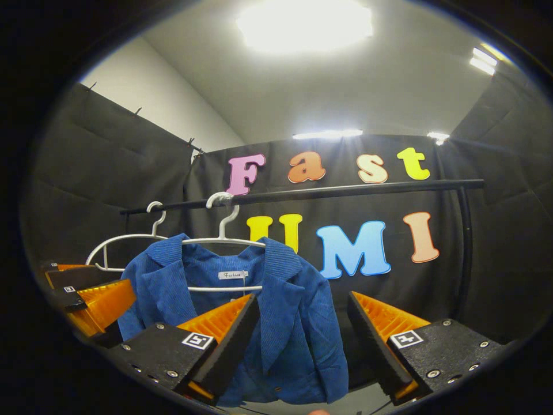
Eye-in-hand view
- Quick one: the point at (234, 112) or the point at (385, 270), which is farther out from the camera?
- the point at (234, 112)
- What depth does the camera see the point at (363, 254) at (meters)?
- 0.78m
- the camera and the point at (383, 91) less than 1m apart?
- no
